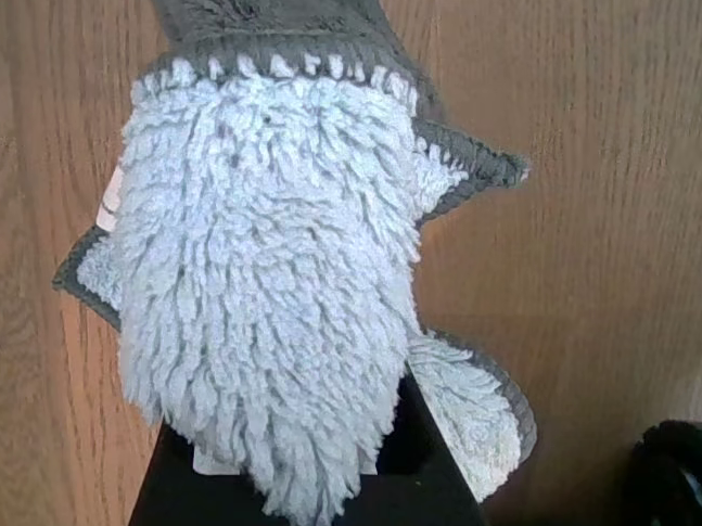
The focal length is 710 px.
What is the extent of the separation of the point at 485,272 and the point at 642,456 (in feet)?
0.60

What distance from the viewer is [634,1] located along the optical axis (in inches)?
17.97

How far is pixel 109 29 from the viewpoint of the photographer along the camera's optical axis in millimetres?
407

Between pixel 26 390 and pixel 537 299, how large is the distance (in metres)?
0.37

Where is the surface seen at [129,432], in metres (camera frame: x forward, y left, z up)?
(0.512, 0.167, -0.128)

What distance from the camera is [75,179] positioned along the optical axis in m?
0.44

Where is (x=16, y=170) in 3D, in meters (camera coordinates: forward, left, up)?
(0.426, 0.213, 0.060)

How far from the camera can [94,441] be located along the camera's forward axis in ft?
1.67

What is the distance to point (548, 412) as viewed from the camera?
22.05 inches

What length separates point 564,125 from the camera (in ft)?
1.57

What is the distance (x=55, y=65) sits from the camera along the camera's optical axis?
1.340 feet

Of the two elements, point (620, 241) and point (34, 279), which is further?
point (620, 241)

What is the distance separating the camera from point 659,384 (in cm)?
56.4

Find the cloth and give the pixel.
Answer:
(271,285)

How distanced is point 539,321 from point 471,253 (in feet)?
0.25

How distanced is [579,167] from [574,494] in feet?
0.86

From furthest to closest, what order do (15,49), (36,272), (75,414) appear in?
(75,414) → (36,272) → (15,49)
